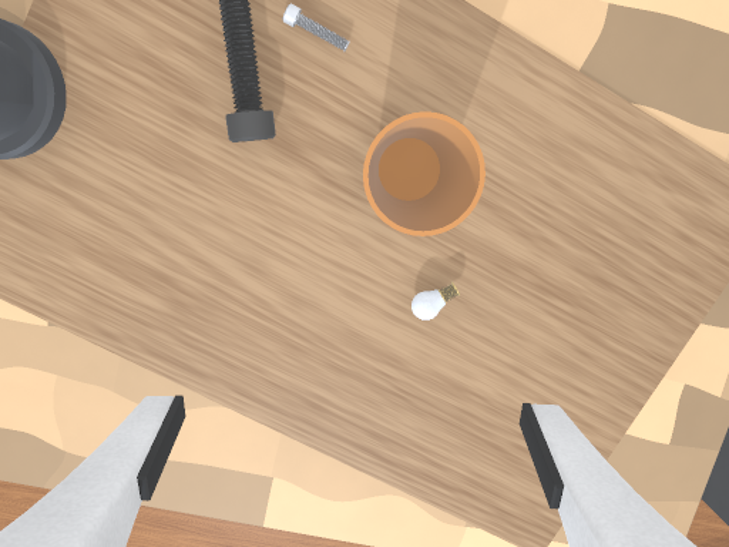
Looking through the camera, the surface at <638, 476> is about 475 mm away.
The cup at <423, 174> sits 412 mm from the camera.
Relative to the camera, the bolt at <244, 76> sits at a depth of 376 mm.
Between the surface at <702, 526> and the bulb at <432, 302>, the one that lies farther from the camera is the surface at <702, 526>.
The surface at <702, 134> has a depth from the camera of 419 mm.
